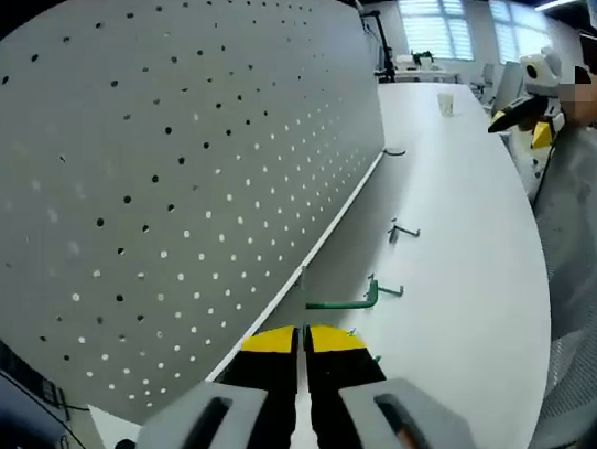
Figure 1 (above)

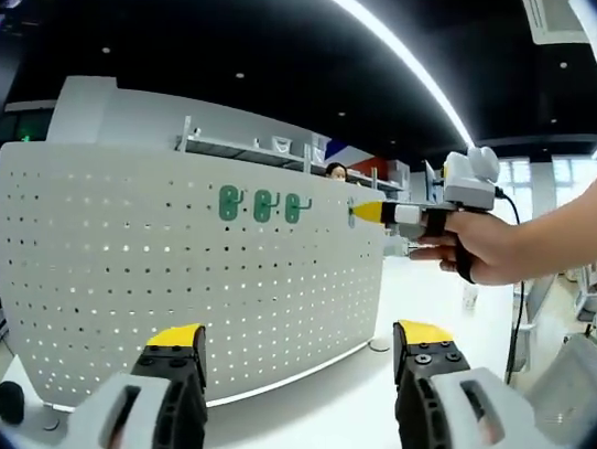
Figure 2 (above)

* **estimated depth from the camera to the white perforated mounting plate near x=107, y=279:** 19cm.
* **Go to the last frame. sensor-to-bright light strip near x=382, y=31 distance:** 133cm.
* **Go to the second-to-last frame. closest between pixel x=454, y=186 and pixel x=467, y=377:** Pixel x=467, y=377.
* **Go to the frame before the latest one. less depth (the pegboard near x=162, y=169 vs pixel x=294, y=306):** The pegboard near x=162, y=169.
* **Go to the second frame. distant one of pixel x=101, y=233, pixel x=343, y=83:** Pixel x=343, y=83.
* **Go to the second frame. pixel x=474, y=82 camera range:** 197cm.
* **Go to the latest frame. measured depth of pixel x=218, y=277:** 28cm.
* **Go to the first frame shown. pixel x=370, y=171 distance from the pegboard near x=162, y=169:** 43cm.
